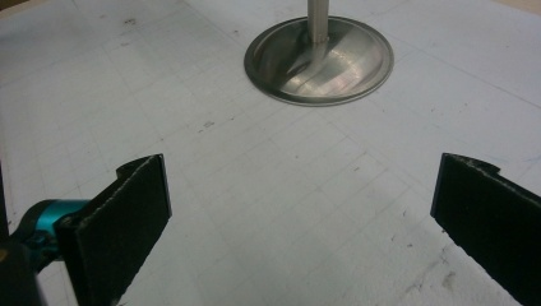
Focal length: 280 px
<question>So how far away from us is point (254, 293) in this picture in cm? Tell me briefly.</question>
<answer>The z-distance from the camera to point (254, 293) is 15.8 cm.</answer>
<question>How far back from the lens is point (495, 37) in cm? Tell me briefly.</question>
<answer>Point (495, 37) appears at a camera distance of 27.0 cm.</answer>
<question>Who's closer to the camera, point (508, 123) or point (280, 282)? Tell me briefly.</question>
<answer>Between point (280, 282) and point (508, 123), the nearer to the camera turns out to be point (280, 282).</answer>
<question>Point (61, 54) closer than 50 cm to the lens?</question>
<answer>yes</answer>
